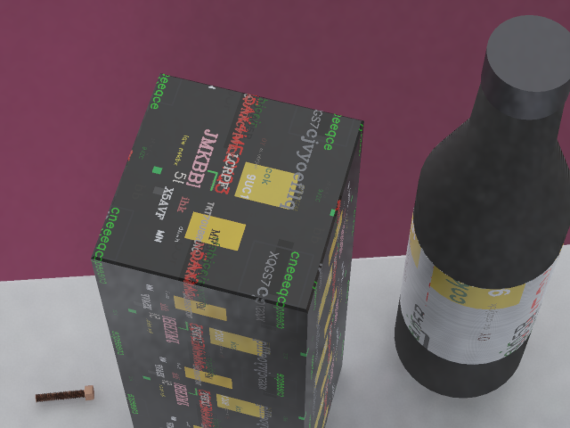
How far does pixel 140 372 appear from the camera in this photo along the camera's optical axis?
54.9 centimetres

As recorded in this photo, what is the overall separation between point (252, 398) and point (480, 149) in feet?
0.40

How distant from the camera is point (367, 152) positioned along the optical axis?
5.592ft

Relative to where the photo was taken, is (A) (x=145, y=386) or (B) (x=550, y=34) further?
(A) (x=145, y=386)

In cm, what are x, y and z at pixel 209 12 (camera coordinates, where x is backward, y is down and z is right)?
(-179.6, -24.1, -9.0)

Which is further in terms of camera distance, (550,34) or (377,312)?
(377,312)

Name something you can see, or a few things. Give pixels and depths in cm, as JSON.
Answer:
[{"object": "bolt", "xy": [67, 395], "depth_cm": 67.2}, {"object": "box", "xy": [231, 259], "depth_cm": 47.1}]

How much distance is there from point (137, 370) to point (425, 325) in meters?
0.14

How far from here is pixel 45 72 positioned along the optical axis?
1755 millimetres

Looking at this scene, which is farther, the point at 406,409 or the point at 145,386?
the point at 406,409

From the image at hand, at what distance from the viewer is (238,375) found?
0.53 m

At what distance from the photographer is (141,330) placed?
513mm

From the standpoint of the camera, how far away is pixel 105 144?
1710 mm

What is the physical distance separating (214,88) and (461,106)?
125.6 centimetres

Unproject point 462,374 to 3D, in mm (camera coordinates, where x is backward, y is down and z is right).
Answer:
(-652, 70, 77)

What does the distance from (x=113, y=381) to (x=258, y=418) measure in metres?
0.14

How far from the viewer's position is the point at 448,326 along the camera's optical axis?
0.61 metres

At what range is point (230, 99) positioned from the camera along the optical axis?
1.637 ft
